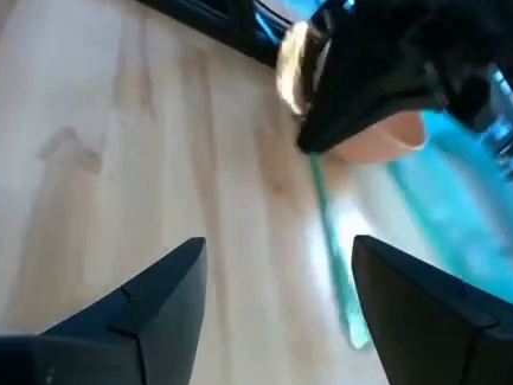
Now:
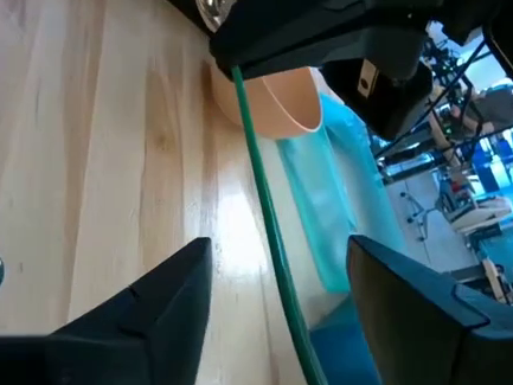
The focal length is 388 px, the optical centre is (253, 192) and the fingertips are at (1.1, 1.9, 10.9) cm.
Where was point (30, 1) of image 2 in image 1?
[155, 98]
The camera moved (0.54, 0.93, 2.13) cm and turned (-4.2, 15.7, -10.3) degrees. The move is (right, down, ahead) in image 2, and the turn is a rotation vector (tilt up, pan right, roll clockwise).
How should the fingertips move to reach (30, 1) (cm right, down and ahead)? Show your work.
Match in image 1: (155, 98)
Lens distortion: small, but there's too little parallax to triangulate reliably
Depth: about 25.8 cm
Right of the camera: about -15.1 cm
Down from the camera: about -12.8 cm
Offset = (right, down, depth) - fingertips = (-15.1, -12.8, 25.8) - (1.1, 1.9, 10.9) = (-16.2, -14.7, 14.9) cm
If I closed now, would that point be between the fingertips? no
